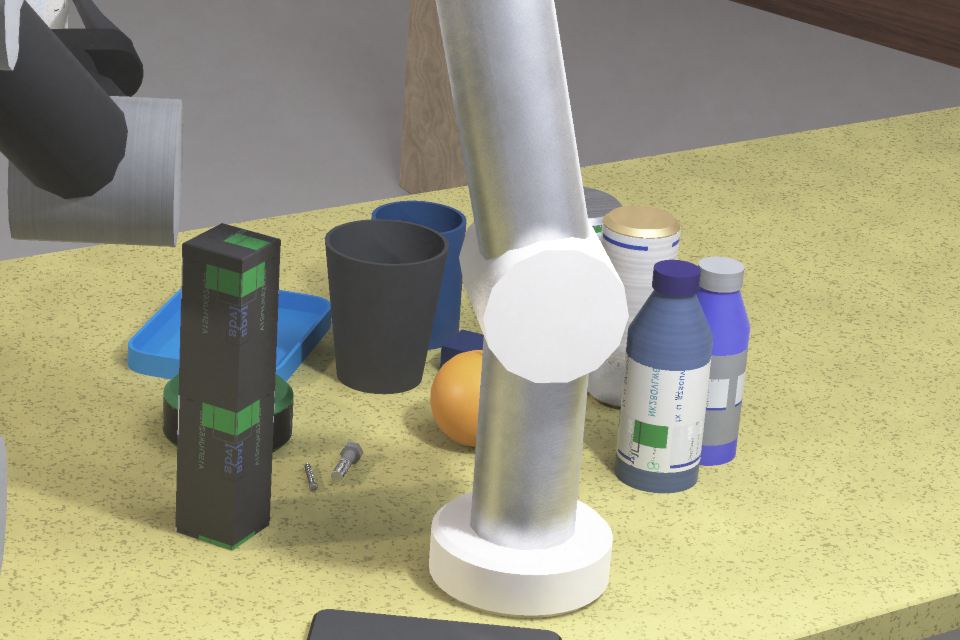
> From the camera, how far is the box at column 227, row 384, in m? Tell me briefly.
That's 1.60 m.
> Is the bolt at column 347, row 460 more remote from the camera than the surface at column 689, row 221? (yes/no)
No.
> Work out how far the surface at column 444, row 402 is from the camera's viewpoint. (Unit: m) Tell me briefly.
1.77 m or so.
